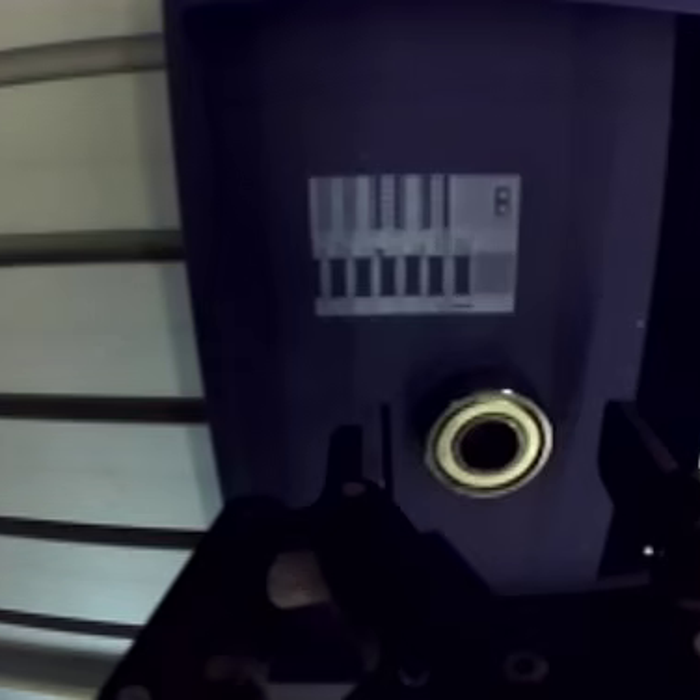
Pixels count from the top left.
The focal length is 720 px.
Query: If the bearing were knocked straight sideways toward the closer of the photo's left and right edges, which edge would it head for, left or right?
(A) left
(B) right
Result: (B)
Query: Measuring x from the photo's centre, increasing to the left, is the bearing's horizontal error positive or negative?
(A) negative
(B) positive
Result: (A)
